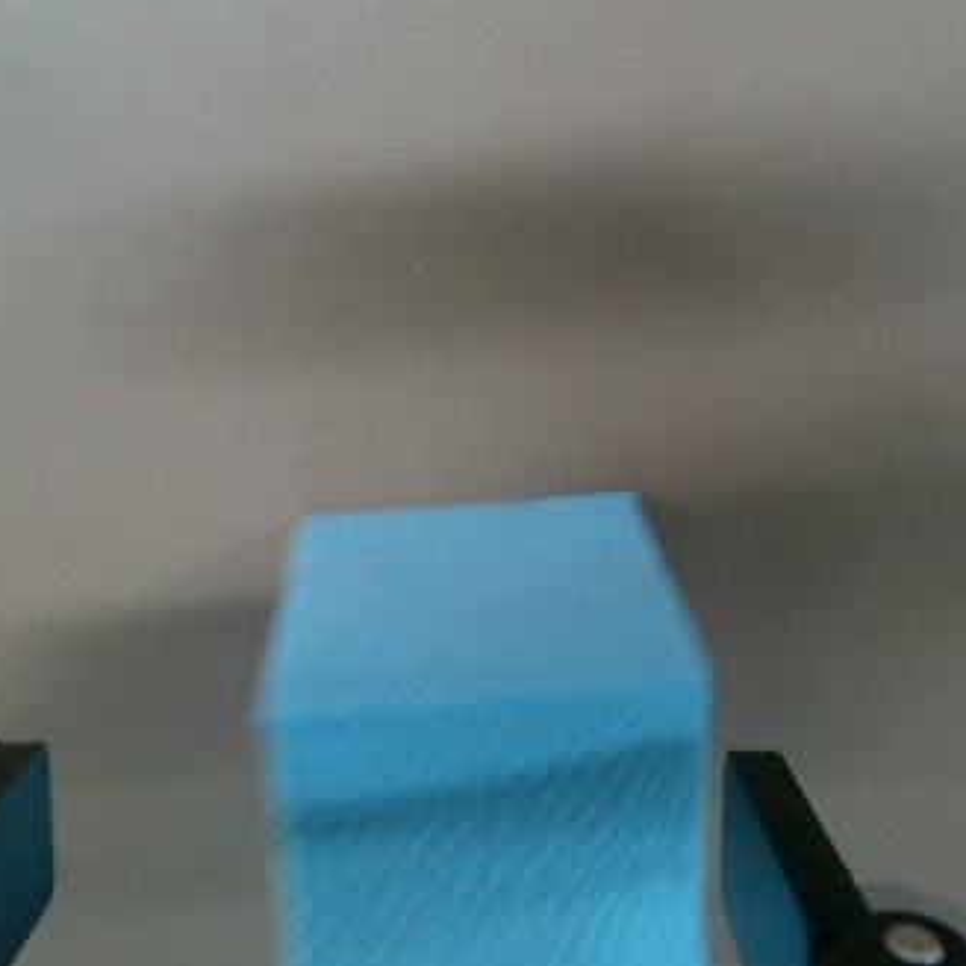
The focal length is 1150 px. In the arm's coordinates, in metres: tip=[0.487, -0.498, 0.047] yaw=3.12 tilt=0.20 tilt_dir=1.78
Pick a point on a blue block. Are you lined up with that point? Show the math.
Blue block: pixel (484, 773)
Going straight down, the gripper lands at: (391, 771)
Offset right in the picture ≈ 0.012 m
Offset up in the picture ≈ 0.016 m
Picture right, in the arm's axes = (cos(yaw), sin(yaw)) = (cos(3.12), sin(3.12)) = (-1.000, 0.022)
Picture up, in the arm's axes = (-sin(yaw), cos(yaw)) = (-0.022, -1.000)
Move = offset right × picture right + offset up × picture up = 0.012 × (-1.000, 0.022) + 0.016 × (-0.022, -1.000) = (-0.012, -0.016) m
Goal = tip + move = (0.487, -0.498) + (-0.012, -0.016) = (0.475, -0.514) m
Length of the move = √((-0.012)² + (-0.016)²) = 0.02000 m
Lined up (within 0.02 m)? 0.02000 ≥ 0.02, so no
